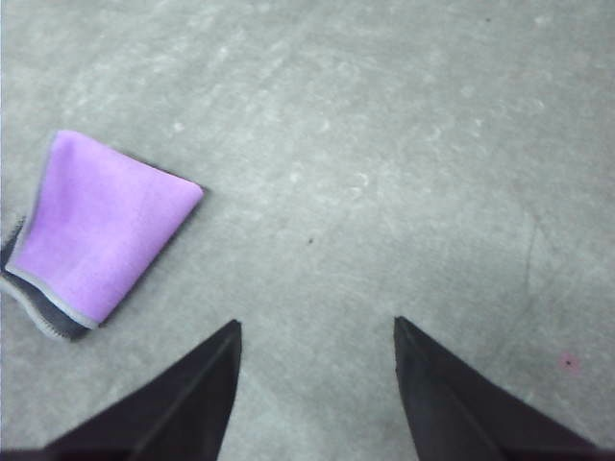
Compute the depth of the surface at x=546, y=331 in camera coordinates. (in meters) 0.231 metres
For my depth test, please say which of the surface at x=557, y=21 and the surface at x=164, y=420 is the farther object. the surface at x=557, y=21
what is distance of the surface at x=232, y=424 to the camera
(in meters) 0.240 metres
